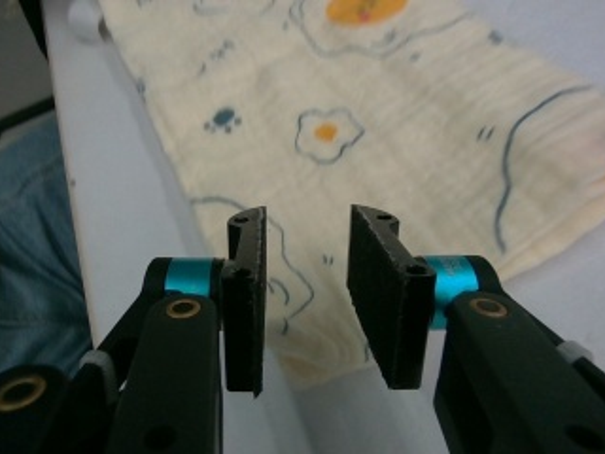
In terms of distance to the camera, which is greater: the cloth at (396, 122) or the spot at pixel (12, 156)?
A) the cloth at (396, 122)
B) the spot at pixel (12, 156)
B)
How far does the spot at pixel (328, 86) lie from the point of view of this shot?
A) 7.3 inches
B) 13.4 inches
A)
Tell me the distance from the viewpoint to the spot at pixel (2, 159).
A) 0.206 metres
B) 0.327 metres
B)
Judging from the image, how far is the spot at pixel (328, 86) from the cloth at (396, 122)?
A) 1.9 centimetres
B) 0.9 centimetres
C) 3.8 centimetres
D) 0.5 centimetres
C)
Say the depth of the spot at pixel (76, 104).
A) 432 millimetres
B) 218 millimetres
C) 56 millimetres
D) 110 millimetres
B)
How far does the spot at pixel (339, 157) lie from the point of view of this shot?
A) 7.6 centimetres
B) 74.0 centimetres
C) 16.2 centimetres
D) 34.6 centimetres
C)
